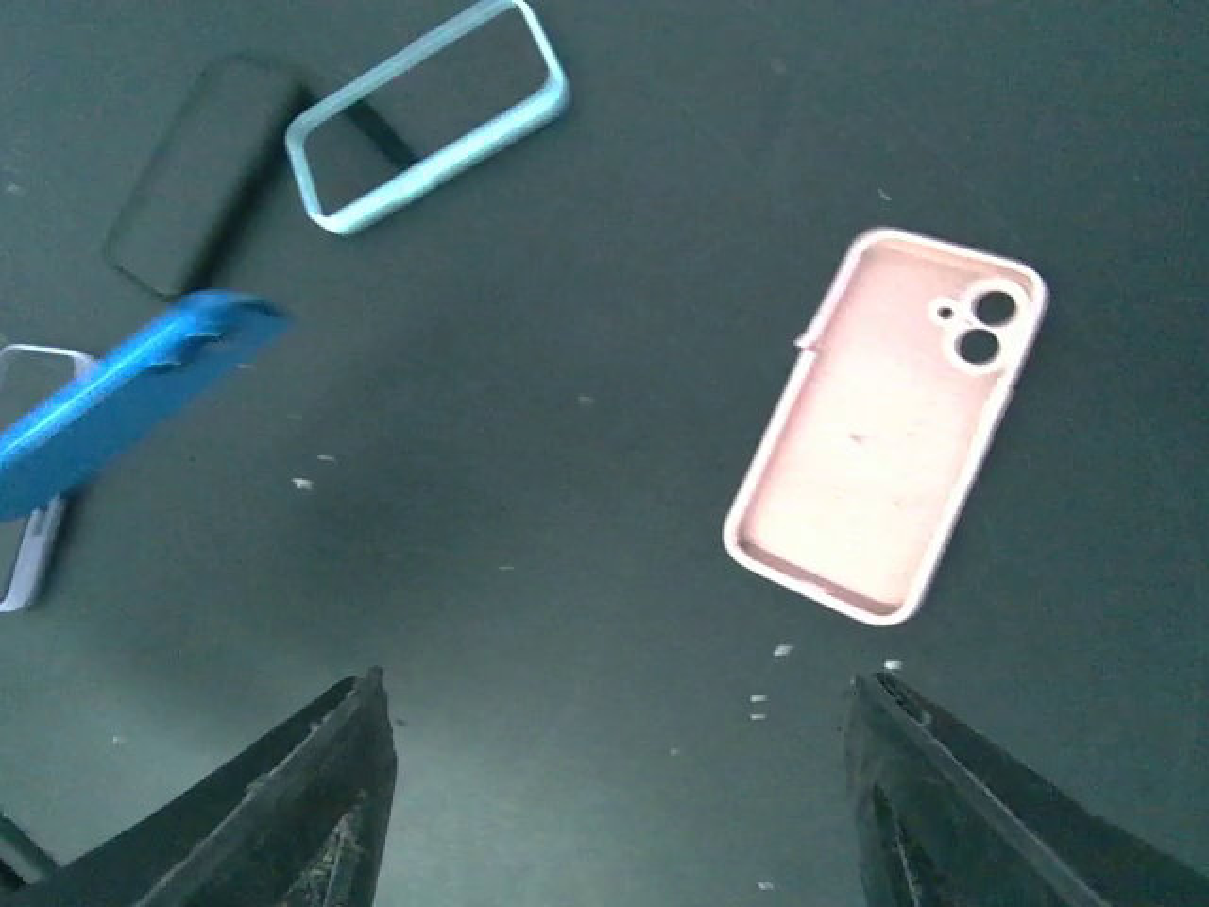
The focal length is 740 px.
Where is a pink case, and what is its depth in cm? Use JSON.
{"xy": [888, 426], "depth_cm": 29.4}
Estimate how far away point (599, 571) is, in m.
0.319
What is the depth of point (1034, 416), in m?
0.281
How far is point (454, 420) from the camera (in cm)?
35.6
